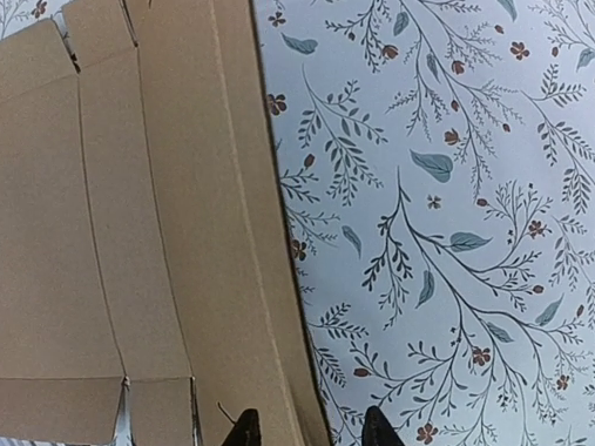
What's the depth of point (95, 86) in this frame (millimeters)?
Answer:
265 millimeters
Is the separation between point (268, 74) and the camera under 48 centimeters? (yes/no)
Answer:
Yes
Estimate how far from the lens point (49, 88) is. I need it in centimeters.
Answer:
26.1 centimeters
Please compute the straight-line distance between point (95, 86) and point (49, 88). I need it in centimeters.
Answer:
4.2 centimeters
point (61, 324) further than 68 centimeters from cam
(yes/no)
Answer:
No
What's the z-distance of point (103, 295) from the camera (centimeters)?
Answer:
28.3 centimeters
